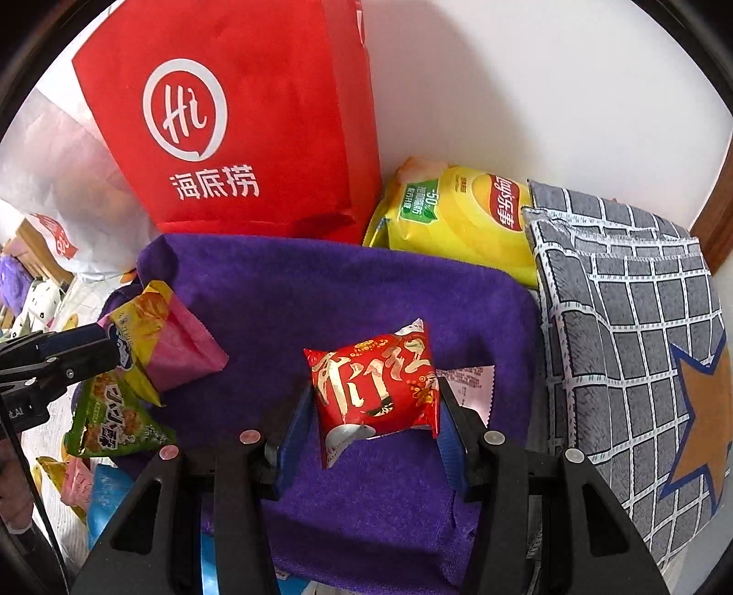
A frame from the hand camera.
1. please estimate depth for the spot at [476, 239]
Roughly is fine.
It's about 19 cm away.
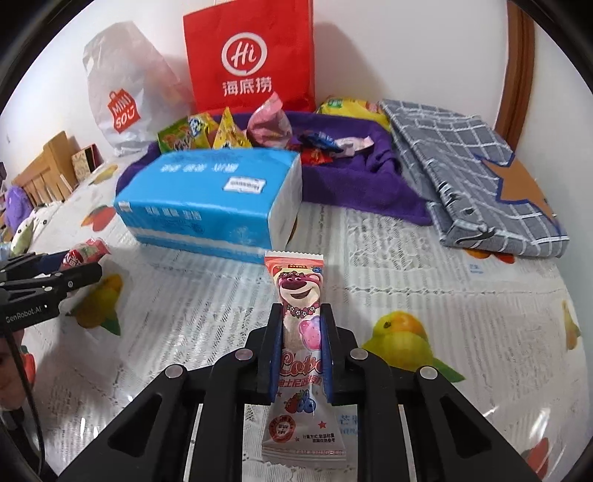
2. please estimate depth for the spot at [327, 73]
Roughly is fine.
It's about 37 cm away.
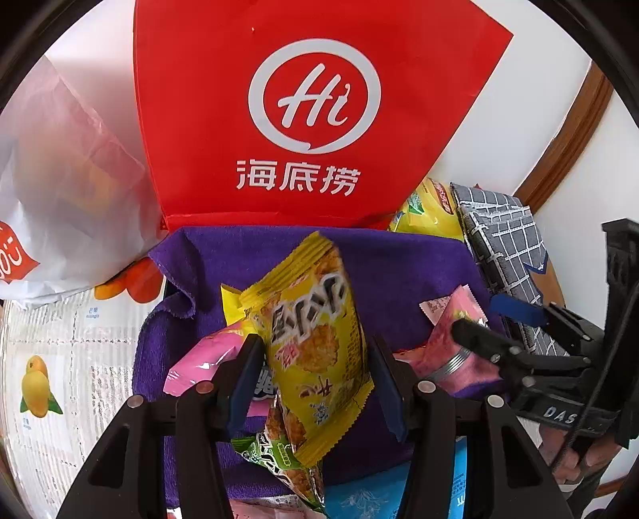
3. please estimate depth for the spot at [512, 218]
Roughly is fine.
It's about 32 cm away.
